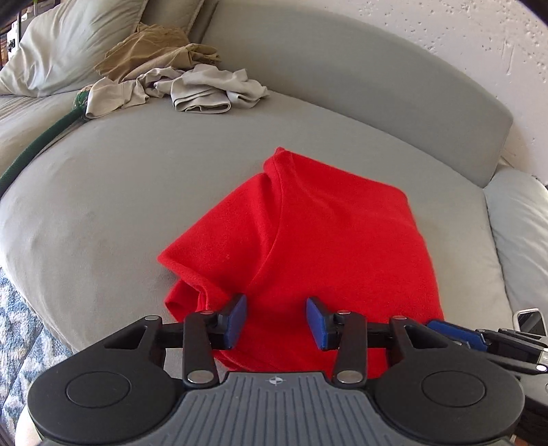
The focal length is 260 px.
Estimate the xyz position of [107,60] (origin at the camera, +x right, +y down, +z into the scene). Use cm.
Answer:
(-38.2, -40.4, 36.2)

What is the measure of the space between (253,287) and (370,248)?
0.098 metres

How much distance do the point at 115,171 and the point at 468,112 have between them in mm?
699

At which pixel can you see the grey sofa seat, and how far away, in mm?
[120,191], 213 mm

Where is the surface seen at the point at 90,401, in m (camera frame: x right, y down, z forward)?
(-0.046, 0.039, 0.040)

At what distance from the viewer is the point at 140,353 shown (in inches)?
2.56

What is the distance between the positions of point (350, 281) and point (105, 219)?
206 mm

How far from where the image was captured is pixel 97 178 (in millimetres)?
217

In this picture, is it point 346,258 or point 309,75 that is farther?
point 309,75

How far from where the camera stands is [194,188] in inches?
9.58

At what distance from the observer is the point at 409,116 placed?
0.472 metres

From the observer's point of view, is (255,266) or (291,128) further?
(291,128)

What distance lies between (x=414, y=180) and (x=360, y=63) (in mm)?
314

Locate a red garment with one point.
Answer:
[325, 240]

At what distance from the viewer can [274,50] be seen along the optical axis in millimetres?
488

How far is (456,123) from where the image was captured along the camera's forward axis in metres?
0.440

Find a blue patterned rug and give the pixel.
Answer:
(17, 343)

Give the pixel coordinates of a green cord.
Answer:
(37, 140)

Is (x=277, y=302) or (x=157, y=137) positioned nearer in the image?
(x=277, y=302)

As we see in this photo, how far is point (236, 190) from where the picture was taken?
20.6cm

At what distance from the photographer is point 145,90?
0.389 metres

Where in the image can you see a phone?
(528,320)

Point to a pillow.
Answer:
[69,45]
